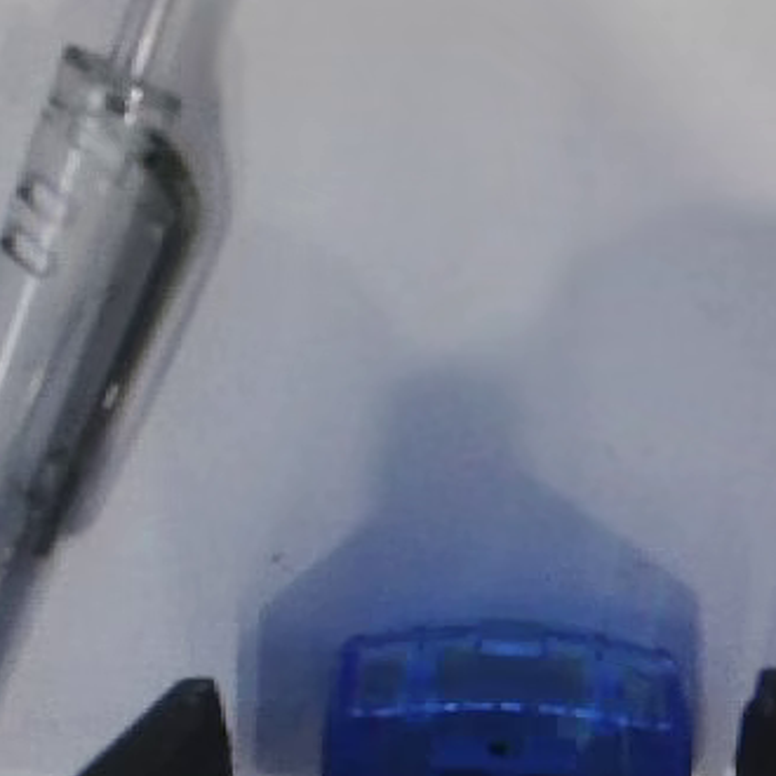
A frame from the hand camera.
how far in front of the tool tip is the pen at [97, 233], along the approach 6 mm along the approach axis.
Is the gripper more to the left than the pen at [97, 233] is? No
